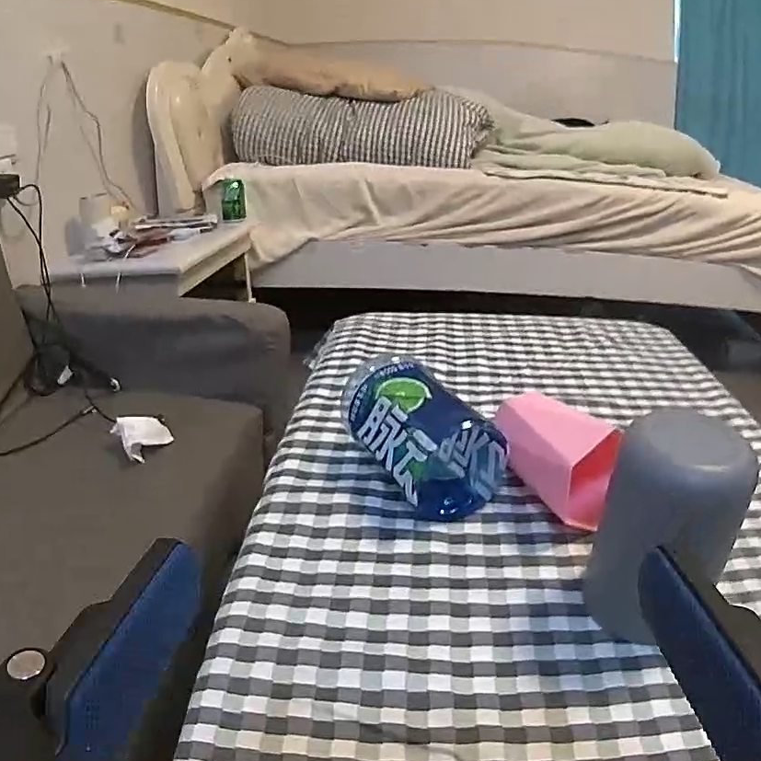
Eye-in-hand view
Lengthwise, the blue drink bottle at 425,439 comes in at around 11.7 centimetres.
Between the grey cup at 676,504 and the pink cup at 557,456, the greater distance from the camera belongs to the pink cup.
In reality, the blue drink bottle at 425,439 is 6.3 centimetres wide.
